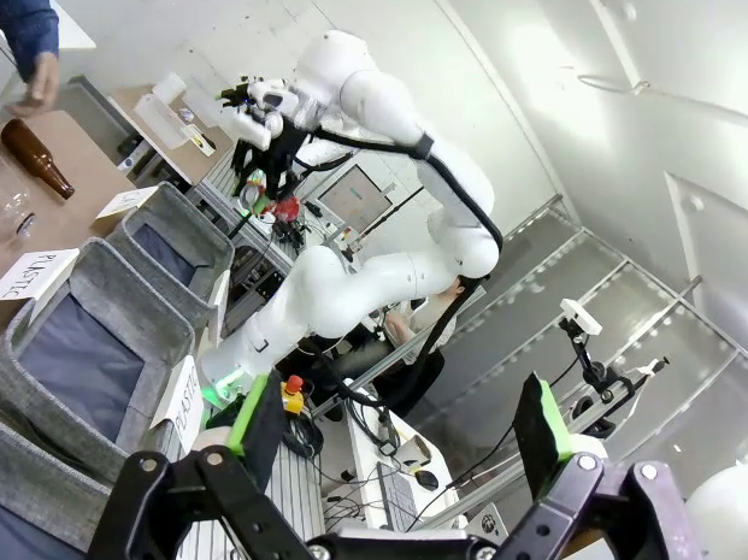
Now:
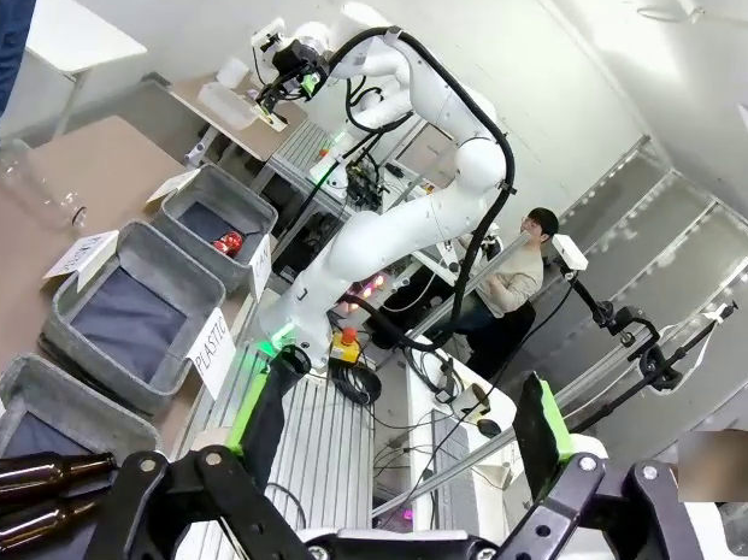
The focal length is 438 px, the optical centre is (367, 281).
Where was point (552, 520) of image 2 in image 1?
on the gripper
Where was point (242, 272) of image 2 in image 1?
[206, 313]
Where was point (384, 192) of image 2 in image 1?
[306, 231]
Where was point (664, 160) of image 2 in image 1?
[575, 219]
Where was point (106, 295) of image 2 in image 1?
[55, 330]
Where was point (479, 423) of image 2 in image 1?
[417, 474]
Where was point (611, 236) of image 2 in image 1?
[517, 289]
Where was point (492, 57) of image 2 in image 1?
[420, 106]
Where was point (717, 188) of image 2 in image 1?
[628, 248]
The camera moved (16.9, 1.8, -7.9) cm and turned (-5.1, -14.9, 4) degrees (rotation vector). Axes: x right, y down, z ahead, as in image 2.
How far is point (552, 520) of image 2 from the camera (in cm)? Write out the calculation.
In image 1: it moves with the camera, so can't triangulate
Depth ≈ 7.3 cm
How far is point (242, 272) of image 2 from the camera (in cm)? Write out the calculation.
In image 1: (206, 313)
Lens distortion: too large to triangulate
Depth ≈ 84.0 cm
